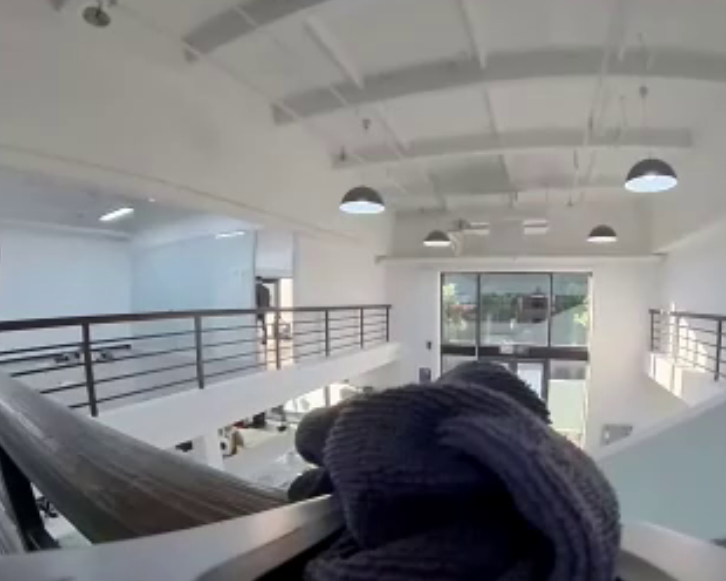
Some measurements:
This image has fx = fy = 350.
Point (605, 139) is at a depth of 352 centimetres.
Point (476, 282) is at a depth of 624 centimetres.
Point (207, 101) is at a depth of 354 centimetres.
